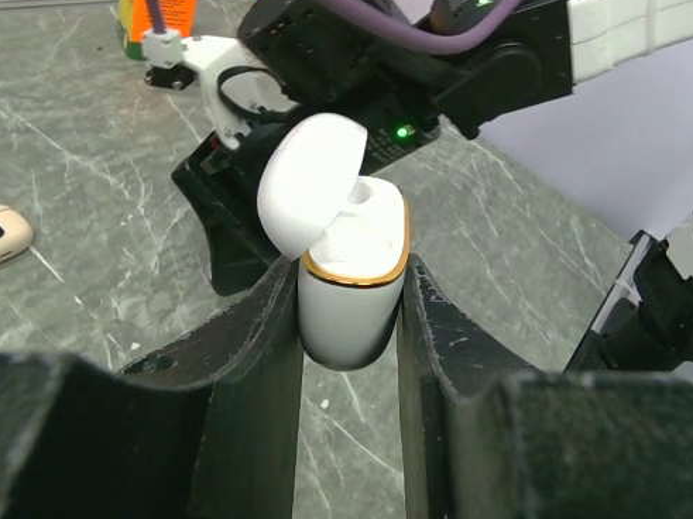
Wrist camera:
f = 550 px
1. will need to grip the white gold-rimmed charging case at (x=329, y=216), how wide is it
1.1 inches.
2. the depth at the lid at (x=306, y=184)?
4.6 inches.
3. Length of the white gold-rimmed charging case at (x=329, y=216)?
2.2 inches.
